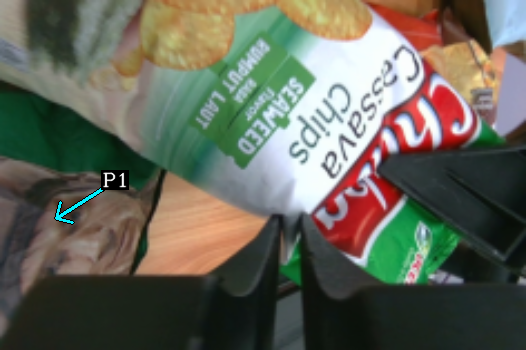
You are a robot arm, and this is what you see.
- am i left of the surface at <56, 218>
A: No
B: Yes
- A
